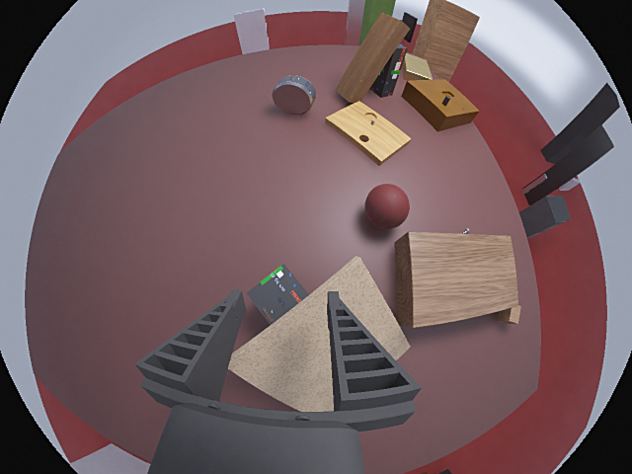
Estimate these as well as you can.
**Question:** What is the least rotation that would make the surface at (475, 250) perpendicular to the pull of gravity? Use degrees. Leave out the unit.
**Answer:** 0

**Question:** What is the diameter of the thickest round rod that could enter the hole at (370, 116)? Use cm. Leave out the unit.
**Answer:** 2.6

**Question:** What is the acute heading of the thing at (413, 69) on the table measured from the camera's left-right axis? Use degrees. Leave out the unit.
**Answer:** 75

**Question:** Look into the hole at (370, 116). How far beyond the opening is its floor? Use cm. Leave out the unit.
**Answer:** 0.6

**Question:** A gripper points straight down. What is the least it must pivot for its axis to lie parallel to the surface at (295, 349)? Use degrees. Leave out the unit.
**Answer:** 58

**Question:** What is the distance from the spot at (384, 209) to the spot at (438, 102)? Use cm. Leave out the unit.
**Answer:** 35.1

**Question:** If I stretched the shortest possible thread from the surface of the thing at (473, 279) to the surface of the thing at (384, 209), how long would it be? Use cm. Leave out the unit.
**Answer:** 1.6

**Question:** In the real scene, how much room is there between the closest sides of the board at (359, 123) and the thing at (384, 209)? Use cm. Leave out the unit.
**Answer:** 6.6

